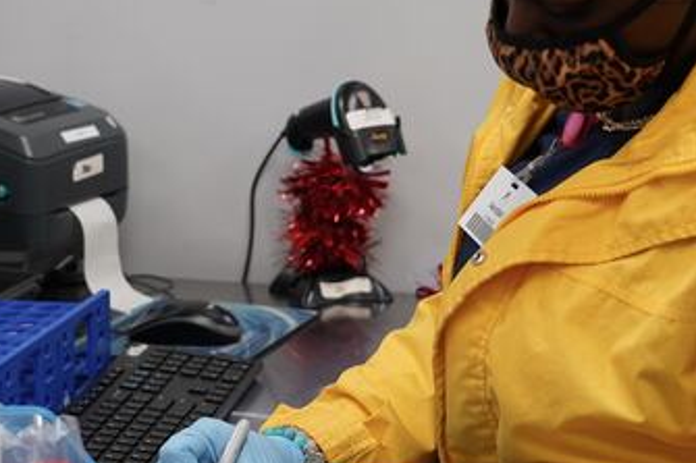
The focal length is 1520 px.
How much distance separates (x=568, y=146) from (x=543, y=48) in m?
0.23

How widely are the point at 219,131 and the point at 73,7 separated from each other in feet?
0.94

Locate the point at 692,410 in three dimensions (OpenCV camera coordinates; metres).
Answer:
(0.25, 0.13, 1.12)

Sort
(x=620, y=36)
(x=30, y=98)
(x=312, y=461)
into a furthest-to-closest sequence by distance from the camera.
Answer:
(x=30, y=98) → (x=312, y=461) → (x=620, y=36)

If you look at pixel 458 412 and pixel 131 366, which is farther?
pixel 131 366

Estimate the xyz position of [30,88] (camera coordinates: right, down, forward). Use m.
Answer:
(-0.44, -0.20, 2.09)

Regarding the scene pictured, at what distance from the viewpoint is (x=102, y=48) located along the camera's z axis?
2.22 metres

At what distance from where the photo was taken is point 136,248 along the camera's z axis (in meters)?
2.28

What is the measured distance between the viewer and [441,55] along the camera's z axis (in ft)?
6.94

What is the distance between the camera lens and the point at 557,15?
1135mm

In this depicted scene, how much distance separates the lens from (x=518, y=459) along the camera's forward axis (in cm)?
120

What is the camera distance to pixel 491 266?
3.90ft

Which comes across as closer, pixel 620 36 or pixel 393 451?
pixel 620 36

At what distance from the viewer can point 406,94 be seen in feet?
7.01

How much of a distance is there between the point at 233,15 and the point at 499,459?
42.9 inches

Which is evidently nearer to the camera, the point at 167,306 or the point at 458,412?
the point at 458,412

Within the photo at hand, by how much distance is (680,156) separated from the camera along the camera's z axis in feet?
3.65

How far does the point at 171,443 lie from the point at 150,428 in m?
0.19

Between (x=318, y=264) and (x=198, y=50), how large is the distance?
369 millimetres

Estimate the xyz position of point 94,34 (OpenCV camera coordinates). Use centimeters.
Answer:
(-37, -29, 222)

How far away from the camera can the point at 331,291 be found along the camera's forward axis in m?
2.07

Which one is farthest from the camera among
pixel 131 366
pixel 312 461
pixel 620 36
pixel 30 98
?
pixel 30 98

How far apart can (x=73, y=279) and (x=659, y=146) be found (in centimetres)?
108
